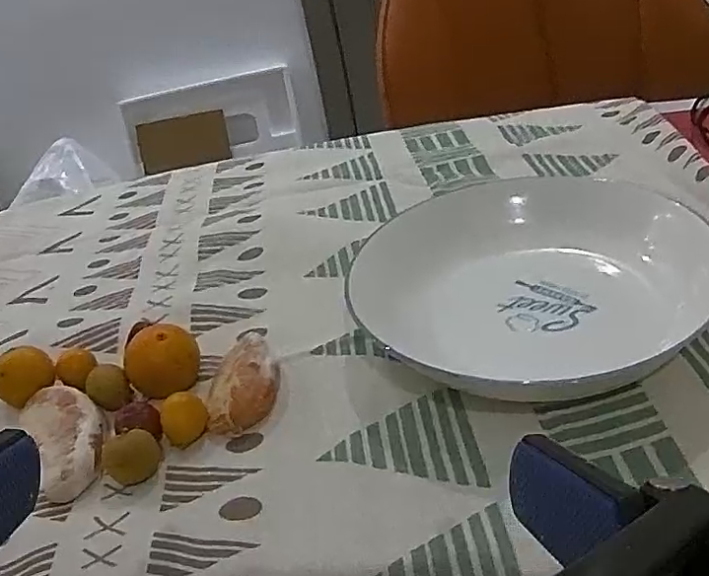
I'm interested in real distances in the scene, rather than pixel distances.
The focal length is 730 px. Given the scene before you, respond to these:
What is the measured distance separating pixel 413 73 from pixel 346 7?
3.370 ft

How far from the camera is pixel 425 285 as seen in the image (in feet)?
1.400

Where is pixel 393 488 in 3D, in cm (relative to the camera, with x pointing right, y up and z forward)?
(1.8, -8.6, 31.0)

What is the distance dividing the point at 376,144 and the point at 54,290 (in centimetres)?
31.6

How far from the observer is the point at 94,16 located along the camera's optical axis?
68.52 inches

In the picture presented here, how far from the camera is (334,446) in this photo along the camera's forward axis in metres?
0.339

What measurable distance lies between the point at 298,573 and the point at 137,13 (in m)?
1.764

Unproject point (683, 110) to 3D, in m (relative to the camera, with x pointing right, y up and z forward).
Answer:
(0.316, 0.163, 0.635)

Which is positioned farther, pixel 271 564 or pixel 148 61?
pixel 148 61

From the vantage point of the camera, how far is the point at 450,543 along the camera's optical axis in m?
0.278

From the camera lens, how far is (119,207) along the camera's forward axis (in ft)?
2.144

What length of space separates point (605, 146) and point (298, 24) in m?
1.367

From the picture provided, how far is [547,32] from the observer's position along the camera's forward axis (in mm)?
902

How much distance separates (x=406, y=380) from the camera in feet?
1.218

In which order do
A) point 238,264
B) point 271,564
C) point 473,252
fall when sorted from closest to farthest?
point 271,564 → point 473,252 → point 238,264

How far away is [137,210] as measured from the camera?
63.8 centimetres

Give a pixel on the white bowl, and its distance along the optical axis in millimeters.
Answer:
[536,286], 418 millimeters

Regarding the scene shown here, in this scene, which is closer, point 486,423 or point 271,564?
point 271,564
